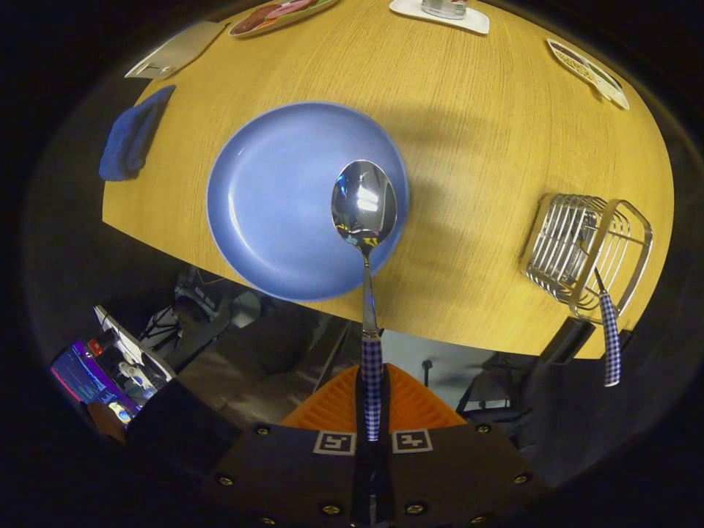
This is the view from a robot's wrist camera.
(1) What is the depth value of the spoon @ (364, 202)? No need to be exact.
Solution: approximately 17cm
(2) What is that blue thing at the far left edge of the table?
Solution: It is a folded dark blue cloth that looks like a small towel.
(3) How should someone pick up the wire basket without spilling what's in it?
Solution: Keep it level, lift it gently by its frame or handle, and watch the checkered-handled utensil sticking out.
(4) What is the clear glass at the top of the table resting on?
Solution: The glass is resting on a small white tray or dish.
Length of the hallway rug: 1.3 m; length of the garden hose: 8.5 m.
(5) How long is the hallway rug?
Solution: The hallway rug is 1.3 m long.
